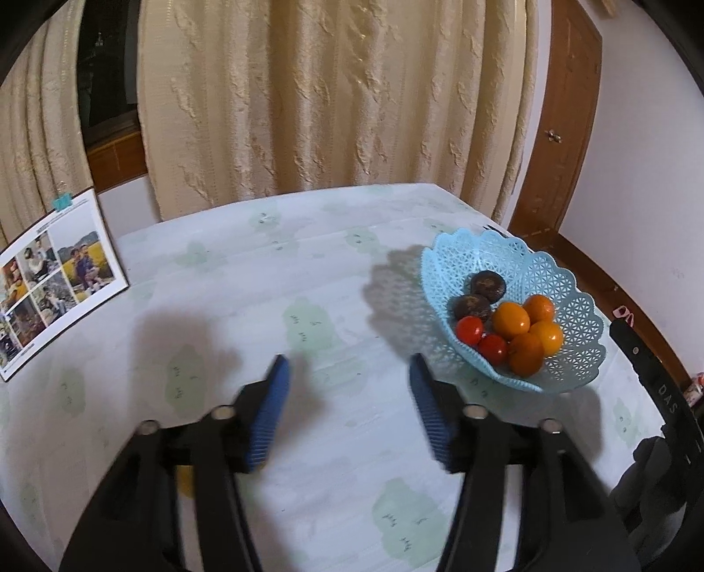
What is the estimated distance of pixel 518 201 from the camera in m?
1.301

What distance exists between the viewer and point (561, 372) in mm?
191

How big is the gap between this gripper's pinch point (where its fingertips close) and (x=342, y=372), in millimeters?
92

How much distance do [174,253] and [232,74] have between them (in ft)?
1.152

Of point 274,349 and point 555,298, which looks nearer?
point 274,349

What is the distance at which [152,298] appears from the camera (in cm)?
25.9

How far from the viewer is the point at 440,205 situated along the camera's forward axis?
476 millimetres

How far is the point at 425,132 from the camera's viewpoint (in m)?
0.670

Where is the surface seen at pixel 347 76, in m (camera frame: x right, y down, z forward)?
(-0.005, -0.507, 0.496)

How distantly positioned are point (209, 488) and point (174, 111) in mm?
656

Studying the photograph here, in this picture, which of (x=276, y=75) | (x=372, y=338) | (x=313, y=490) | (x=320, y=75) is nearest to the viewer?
(x=313, y=490)

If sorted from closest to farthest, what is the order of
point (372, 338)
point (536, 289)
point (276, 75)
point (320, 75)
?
point (372, 338) → point (536, 289) → point (276, 75) → point (320, 75)

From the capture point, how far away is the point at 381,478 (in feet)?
0.497

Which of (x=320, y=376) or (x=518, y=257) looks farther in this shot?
(x=518, y=257)

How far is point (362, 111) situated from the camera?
53.6 centimetres

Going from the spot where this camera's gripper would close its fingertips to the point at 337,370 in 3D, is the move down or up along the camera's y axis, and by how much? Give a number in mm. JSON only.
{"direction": "down", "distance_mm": 32}

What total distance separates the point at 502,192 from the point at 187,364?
110.6cm

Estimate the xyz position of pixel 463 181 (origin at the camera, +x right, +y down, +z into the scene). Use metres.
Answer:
(0.418, -0.397, 0.873)

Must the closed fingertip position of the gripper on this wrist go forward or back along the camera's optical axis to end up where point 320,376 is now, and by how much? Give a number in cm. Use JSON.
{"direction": "forward", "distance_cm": 8.2}

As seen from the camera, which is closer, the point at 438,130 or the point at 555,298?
the point at 555,298

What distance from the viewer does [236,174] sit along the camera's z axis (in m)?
0.496

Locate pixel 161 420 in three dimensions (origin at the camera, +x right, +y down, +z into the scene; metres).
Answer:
(-0.153, 0.106, 0.162)

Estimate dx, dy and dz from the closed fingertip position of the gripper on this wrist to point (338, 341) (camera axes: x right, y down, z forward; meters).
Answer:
(-0.009, 0.011, 0.109)

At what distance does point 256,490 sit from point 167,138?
63.2cm

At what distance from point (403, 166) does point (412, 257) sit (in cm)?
56.3

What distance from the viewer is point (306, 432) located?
175mm

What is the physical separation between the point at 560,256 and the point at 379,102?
7.705 ft
